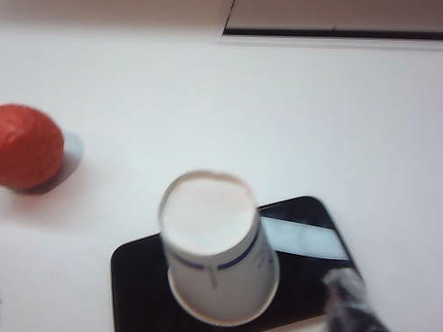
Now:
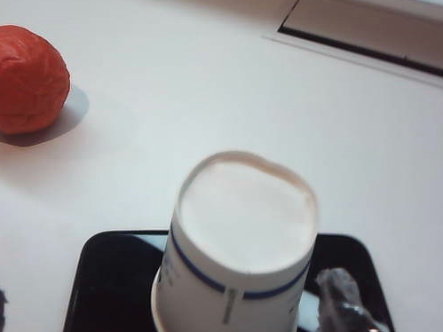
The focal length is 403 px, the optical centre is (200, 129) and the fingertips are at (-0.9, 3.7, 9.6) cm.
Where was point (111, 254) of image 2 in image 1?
[132, 258]
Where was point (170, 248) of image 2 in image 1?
[165, 249]
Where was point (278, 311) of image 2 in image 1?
[247, 270]
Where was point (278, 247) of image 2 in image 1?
[230, 231]
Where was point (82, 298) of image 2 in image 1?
[120, 295]
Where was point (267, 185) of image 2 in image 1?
[218, 190]
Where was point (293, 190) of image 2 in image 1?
[236, 188]
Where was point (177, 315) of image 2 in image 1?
[186, 289]
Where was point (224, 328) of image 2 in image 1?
[217, 290]
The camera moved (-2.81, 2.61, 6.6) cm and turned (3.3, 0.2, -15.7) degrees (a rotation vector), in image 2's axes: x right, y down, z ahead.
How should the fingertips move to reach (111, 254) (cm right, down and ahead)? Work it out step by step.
In image 1: (132, 258)
Lens distortion: small, but the shift is too small to rely on once the turn is undone
Depth by eye ≈ 22.5 cm
Right of the camera = (x - centre x) * depth / focal length = (111 - 200) * 22.5 / 403 = -5.0 cm
Down from the camera = (y - centre y) * depth / focal length = (254 - 129) * 22.5 / 403 = 7.0 cm
Offset = (right, down, depth) - fingertips = (-5.0, 7.0, 22.5) - (-0.9, 3.7, 9.6) = (-4.1, 3.3, 12.9) cm
If I closed now, would that point be between the fingertips? no
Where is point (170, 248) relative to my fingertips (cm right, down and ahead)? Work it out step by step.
In image 1: (165, 249)
Lens distortion: small
Without the rotation = (165, 249) rotated by (-3.3, -0.2, 15.7) degrees = (128, 260)
Disparity in x = 128 - 170 = -42 px
Pixels from centre = 128 - 200 = -72 px
Depth = (focal length * move right - pixels from centre * move ahead) / disparity = (403 * (-2.81) - (-72) * 6.6) / (-42) = (-1132.43 - (-475.2)) / (-42) = -657.23 / (-42) = 15.6 cm
Right of the camera = (x - centre x) * depth / focal length = (170 - 200) * 15.6 / 403 = -1.2 cm
Down from the camera = (y - centre y) * depth / focal length = (248 - 129) * 15.6 / 403 = 4.6 cm
Offset = (right, down, depth) - fingertips = (-1.2, 4.6, 15.6) - (-0.9, 3.7, 9.6) = (-0.3, 0.9, 6.0) cm
If I closed now, would that point be between the fingertips? no
